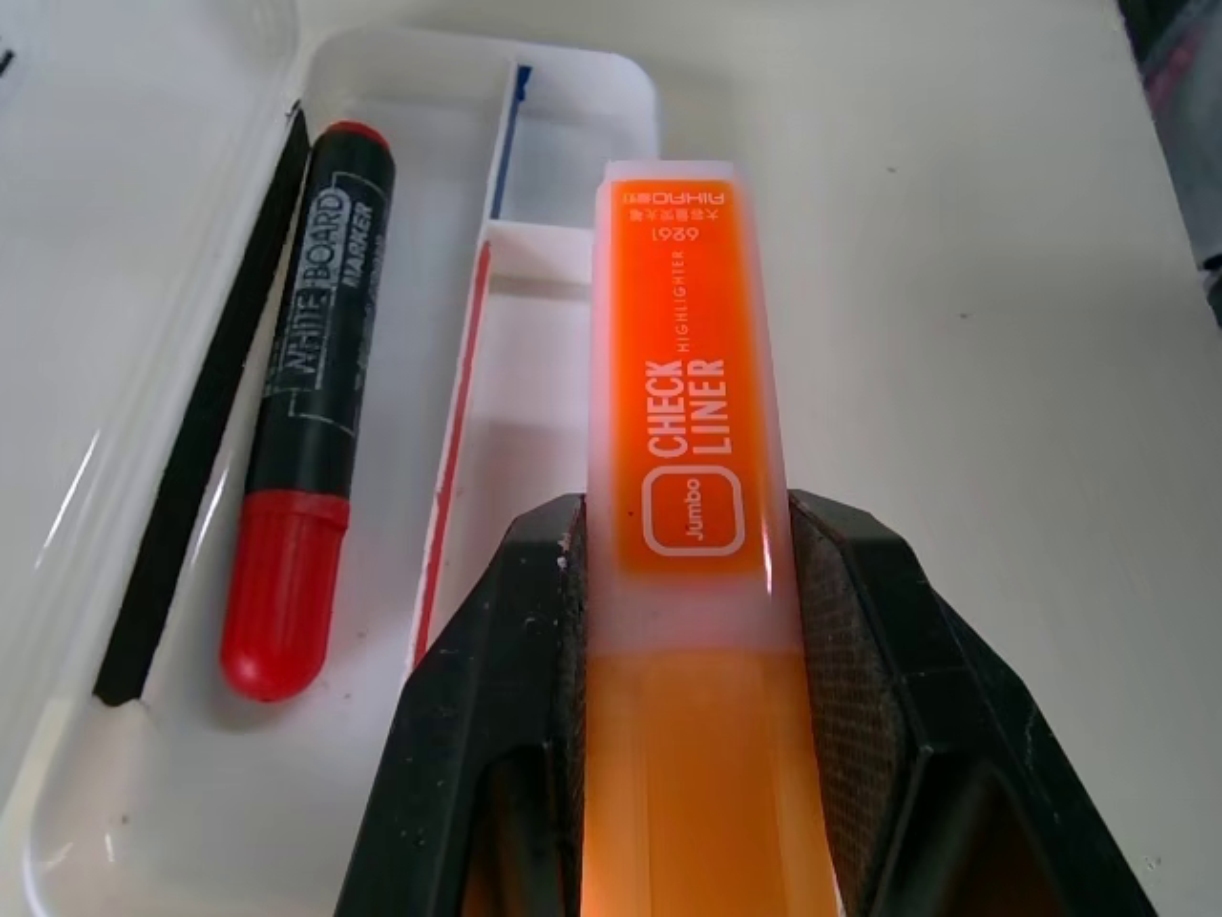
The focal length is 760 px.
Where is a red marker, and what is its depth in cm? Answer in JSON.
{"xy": [316, 404], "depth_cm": 13.8}
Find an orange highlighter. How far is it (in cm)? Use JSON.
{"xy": [682, 438], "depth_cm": 10.0}
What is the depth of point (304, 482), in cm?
13.1
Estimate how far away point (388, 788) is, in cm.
6.0
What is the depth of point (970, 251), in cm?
20.4
